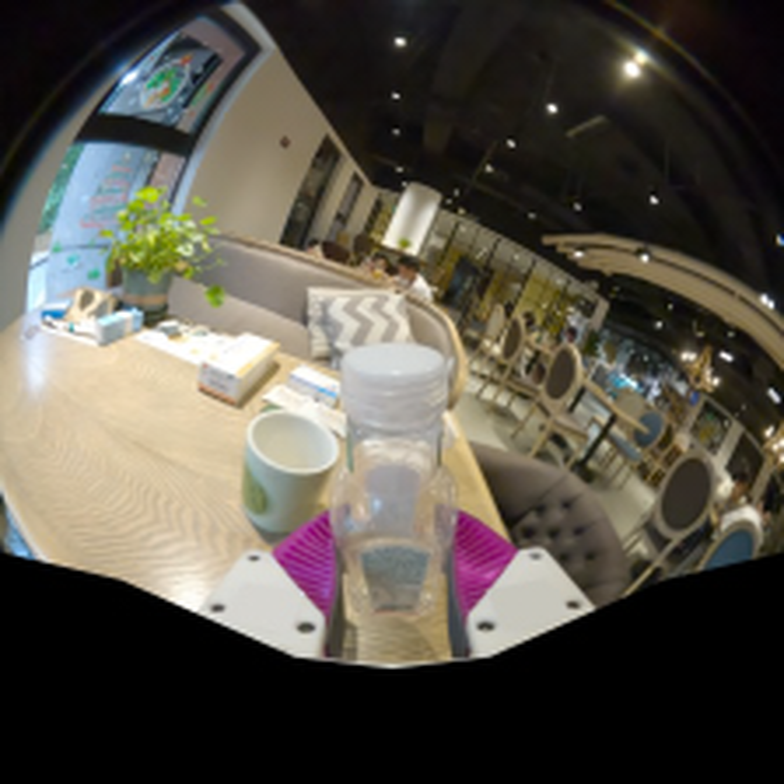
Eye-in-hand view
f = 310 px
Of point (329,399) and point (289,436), point (329,399) is lower.
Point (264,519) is 24 mm above the tabletop.
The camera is 265 mm above the tabletop.
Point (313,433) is 87 mm above the tabletop.
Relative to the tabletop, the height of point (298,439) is 73 mm.
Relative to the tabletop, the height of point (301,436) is 77 mm.
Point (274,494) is 65 mm above the tabletop.
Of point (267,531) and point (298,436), point (298,436) is higher.
